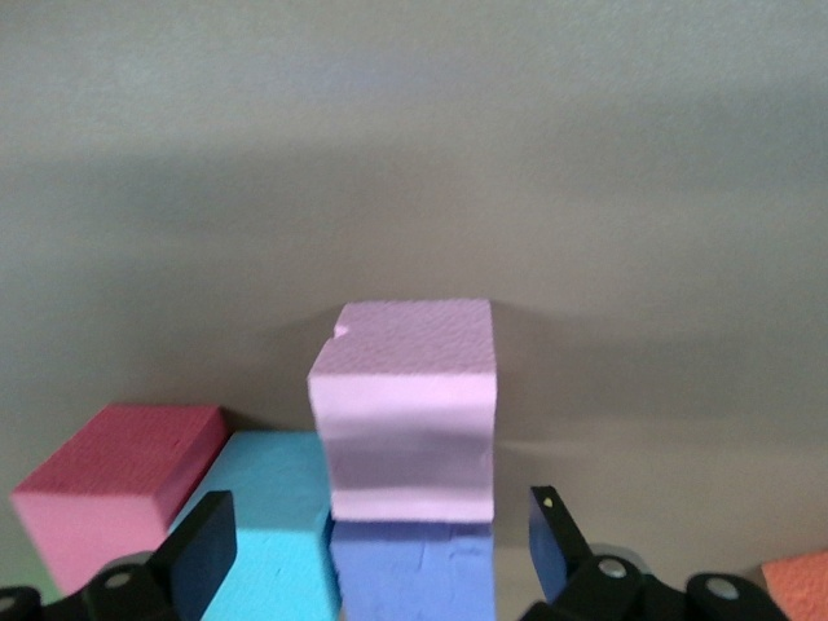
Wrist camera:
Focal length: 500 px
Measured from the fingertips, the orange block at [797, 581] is 22.1 centimeters away.
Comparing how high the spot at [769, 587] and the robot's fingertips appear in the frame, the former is lower.
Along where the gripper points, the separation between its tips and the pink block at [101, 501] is 2.6 centimeters.
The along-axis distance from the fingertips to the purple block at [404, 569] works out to 2.2 centimeters.
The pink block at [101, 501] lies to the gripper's left.
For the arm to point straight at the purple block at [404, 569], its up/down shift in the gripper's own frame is 4.2 centimeters down.
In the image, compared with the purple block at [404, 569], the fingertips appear higher.
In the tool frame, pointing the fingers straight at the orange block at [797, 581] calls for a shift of 19.6 centimeters right and 7.9 centimeters down.
